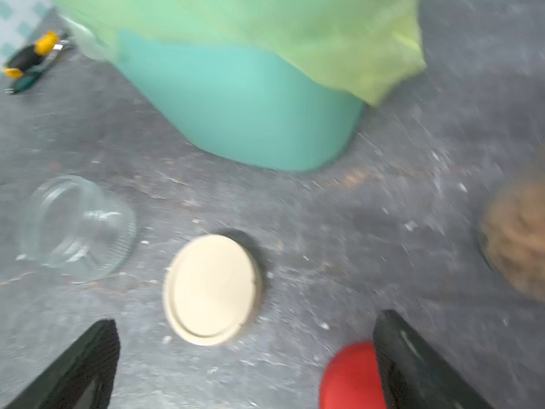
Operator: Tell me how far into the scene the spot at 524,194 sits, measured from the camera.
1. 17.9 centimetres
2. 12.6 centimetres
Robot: 1.
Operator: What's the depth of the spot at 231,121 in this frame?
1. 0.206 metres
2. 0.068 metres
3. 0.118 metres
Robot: 1.
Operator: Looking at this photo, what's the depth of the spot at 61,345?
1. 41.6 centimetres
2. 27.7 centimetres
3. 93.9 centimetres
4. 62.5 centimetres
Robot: 2.
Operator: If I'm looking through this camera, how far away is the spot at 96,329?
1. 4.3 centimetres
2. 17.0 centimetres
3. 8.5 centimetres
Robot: 3.
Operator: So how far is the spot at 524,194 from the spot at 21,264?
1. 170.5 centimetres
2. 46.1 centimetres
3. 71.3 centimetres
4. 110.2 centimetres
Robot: 2.
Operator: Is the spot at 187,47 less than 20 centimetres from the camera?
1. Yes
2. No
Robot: 1.
